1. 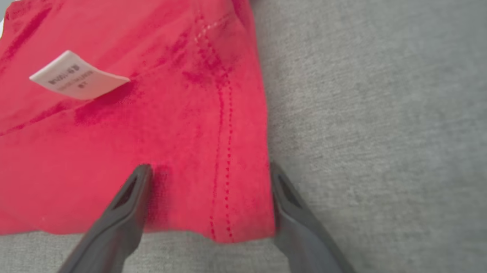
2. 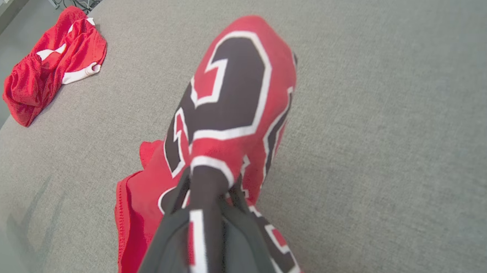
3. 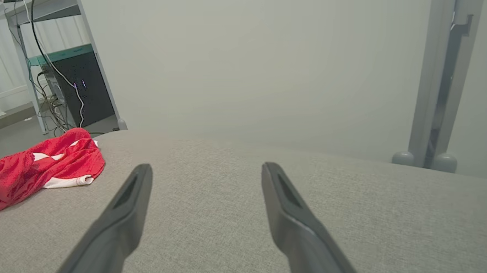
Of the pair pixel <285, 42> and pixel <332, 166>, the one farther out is pixel <285, 42>.
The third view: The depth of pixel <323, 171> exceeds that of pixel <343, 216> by 3.5 inches.
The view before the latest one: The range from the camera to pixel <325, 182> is 8.3 inches.
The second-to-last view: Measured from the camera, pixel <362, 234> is 7.4 inches away.
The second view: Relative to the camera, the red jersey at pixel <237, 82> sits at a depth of 3.3 inches.
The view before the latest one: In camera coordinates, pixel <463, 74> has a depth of 8.8 inches.
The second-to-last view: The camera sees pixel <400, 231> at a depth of 7.2 inches.
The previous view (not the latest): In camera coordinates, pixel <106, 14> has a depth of 19.2 inches.
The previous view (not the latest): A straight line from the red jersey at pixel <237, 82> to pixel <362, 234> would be 6.0 inches long.
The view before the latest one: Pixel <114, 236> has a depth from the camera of 9.9 inches.
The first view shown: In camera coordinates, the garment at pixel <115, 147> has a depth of 4.8 inches.
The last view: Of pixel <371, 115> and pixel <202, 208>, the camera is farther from pixel <371, 115>.
